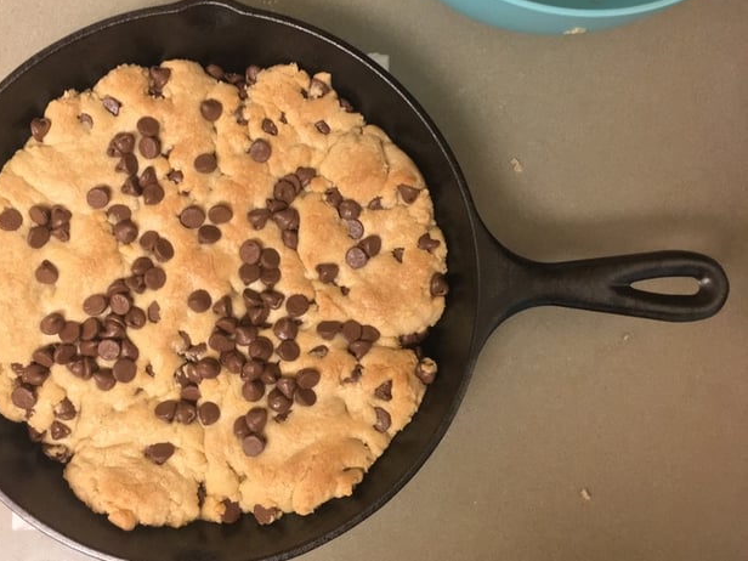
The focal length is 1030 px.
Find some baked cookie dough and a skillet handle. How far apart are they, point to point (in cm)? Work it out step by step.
Baked cookie dough: at (208, 293), depth ≈ 58.3 cm
Skillet handle: at (601, 285), depth ≈ 55.2 cm
Offset across the image ≈ 21.3 cm
Depth offset = 58.3 - 55.2 = 3.1 cm
Straight-line distance = √(offset across the image² + depth offset²) = √(21.3² + 3.1²) = 21.5 cm
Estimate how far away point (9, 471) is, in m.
0.57
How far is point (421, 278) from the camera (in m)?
0.59
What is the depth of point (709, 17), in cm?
65.4
